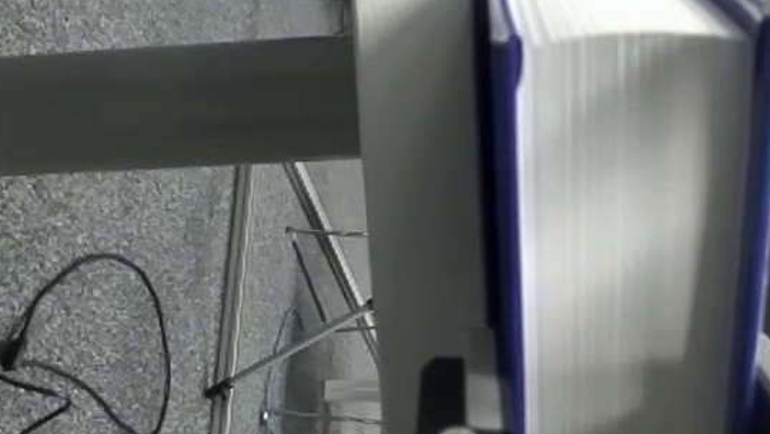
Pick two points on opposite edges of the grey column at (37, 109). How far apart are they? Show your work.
Physical span ≈ 8.3 cm
Opposite edges: (34, 56), (41, 171)
Span in pixels = sqrt((41 - 34)^2 + (171 - 56)^2) = 115 px
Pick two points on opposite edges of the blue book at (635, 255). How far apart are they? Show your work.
Physical span ≈ 3.5 cm
Opposite edges: (492, 255), (767, 255)
Span in pixels = 767 - 492 = 275 px
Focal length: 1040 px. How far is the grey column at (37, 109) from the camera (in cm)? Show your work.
Depth = focal length * physical span / span in pixels = 1040 * 8.3 / 115 = 75.1 cm
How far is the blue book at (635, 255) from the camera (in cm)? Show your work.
Depth = focal length * physical span / span in pixels = 1040 * 3.5 / 275 = 13.2 cm
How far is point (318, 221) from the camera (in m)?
2.508
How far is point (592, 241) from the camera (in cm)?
13.5
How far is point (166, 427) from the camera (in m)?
1.687
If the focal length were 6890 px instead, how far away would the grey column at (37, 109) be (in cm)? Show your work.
Depth = focal length * physical span / span in pixels = 6890 * 8.3 / 115 = 497.3 cm
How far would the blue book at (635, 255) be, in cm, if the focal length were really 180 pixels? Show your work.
Depth = focal length * physical span / span in pixels = 180 * 3.5 / 275 = 2.3 cm
